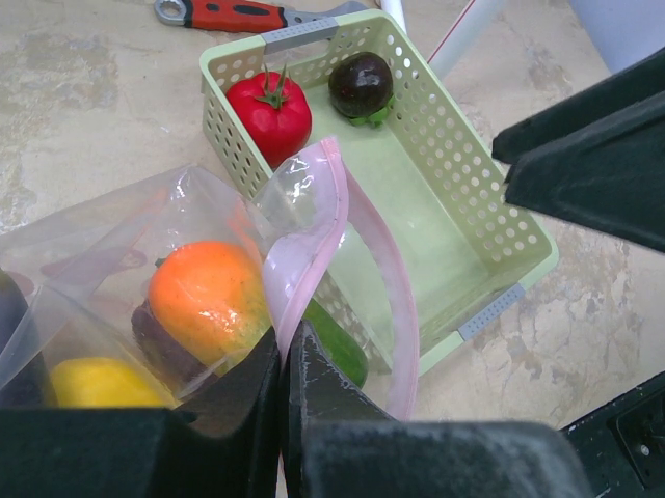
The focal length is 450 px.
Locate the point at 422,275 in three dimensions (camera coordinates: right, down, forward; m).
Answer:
(0.088, 0.026, 0.444)

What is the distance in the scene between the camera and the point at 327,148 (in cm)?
17.6

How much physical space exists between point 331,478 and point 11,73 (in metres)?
0.462

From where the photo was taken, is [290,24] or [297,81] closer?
[297,81]

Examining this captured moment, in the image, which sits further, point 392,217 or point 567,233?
point 567,233

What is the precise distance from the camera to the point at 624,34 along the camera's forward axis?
0.726 metres

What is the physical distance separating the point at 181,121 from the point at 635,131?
37.8 centimetres

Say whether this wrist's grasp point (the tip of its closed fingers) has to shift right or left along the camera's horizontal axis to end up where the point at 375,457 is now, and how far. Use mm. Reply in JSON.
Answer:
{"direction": "right", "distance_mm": 16}

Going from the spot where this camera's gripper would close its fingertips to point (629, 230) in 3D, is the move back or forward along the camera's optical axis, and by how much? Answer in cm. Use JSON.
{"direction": "back", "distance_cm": 3.4}

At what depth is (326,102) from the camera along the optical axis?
1.547 ft

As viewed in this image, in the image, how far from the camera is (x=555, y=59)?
0.665 m

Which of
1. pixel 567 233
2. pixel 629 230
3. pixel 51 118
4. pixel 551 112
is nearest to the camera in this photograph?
pixel 629 230

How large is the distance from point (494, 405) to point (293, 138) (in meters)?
0.307

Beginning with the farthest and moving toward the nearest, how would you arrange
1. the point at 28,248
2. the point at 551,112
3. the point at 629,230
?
1. the point at 28,248
2. the point at 551,112
3. the point at 629,230

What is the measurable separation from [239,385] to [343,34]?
0.407m

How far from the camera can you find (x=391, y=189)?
1.533 ft

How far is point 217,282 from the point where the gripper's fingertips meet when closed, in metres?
0.065

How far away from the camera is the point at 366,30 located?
17.18 inches

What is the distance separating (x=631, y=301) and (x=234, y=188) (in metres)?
0.482

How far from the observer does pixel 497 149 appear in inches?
7.66

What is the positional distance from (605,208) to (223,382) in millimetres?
101

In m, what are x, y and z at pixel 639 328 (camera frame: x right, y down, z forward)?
(0.359, 0.093, 0.530)

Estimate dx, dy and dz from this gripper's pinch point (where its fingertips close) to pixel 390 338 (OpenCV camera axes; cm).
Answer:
(6.5, 5.5, 25.5)

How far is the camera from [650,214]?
111 millimetres

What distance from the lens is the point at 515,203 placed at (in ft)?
0.398

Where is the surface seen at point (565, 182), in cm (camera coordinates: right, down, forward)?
(5.9, -1.7, 11.5)

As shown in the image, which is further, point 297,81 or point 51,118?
point 297,81
